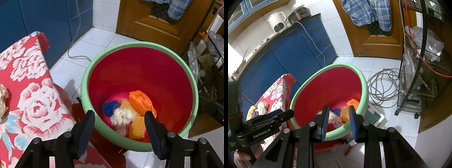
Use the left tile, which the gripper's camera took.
- Check which of the blue scrap at (x=109, y=107) and the wooden door at (x=141, y=19) is farther from the camera.
- the wooden door
- Check which of the orange bag at (x=139, y=101) and the floral cloth at (x=32, y=90) is farther from the camera.
- the orange bag
- Hey, how wide's the blue scrap at (x=109, y=107)? Spell it out.
- forty millimetres
